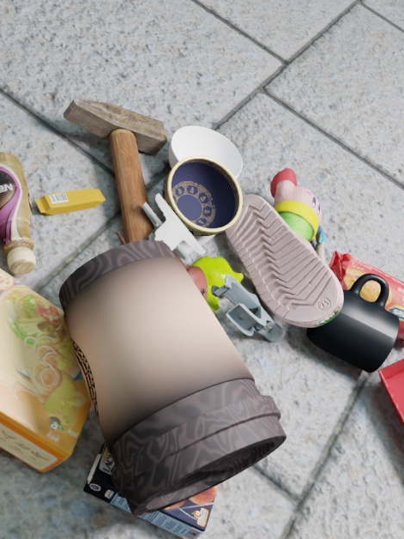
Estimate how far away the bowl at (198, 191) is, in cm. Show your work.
Edge pixels: (164, 195), (242, 195)
Real size parallel to the image plane ≈ 10.8 cm
Size in the image = 242 - 164 = 78 px
Focal length ≈ 790 px
Depth = focal length × real size / size in the image = 790 × 10.8 / 78 = 109.4 cm
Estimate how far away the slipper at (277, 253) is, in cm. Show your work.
Edge pixels: (243, 197), (335, 315)
Real size parallel to the image plane ≈ 20.3 cm
Size in the image = √((335 - 243)² + (315 - 197)²) = 150 px
Depth = focal length × real size / size in the image = 790 × 20.3 / 150 = 106.9 cm
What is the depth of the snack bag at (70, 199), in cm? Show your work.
Edge pixels: (36, 206), (104, 196)
Real size parallel to the image plane ≈ 9.1 cm
Size in the image = √((104 - 36)² + (206 - 196)²) = 69 px
Depth = focal length × real size / size in the image = 790 × 9.1 / 69 = 104.2 cm
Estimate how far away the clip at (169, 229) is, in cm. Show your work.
Edge pixels: (144, 202), (193, 264)
Real size parallel to the image plane ≈ 10.3 cm
Size in the image = √((193 - 144)² + (264 - 202)²) = 79 px
Depth = focal length × real size / size in the image = 790 × 10.3 / 79 = 103.0 cm
